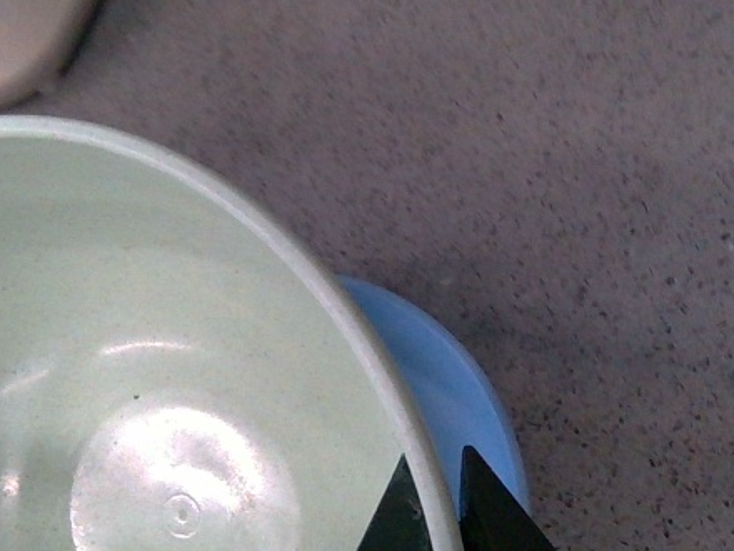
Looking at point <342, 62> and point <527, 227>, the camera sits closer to point <527, 227>.
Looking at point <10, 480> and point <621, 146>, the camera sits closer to point <10, 480>.
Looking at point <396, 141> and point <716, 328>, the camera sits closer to point <716, 328>.
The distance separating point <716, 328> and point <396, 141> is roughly 0.130 m.
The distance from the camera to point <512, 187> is 0.240 m.
